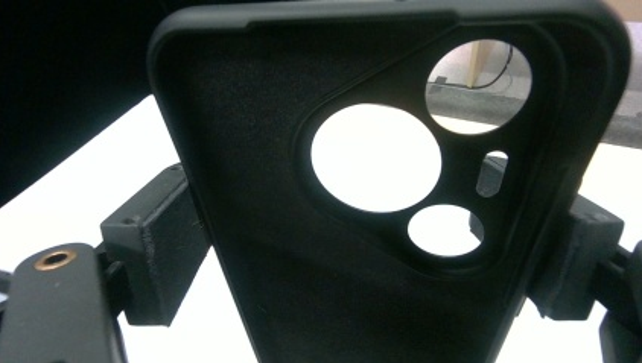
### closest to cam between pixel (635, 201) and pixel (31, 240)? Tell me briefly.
Pixel (635, 201) is closer to the camera.

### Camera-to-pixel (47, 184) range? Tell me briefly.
Its depth is about 0.509 meters.

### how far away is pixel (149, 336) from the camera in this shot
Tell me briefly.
0.314 meters from the camera.

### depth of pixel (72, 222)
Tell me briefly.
I'd say 0.441 meters.

